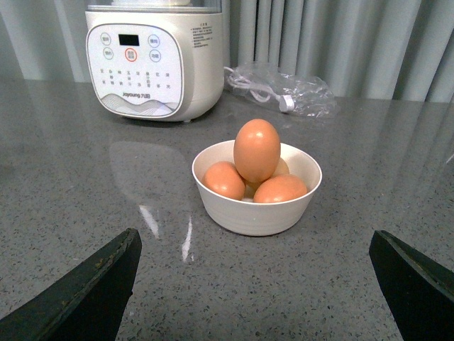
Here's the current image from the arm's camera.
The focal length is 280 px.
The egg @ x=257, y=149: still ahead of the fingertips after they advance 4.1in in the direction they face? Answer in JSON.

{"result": true}

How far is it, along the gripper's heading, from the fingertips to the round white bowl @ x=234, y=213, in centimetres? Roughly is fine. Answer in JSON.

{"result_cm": 11}

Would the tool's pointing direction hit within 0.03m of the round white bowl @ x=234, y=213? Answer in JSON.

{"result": false}

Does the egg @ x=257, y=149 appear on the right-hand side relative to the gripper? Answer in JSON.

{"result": true}

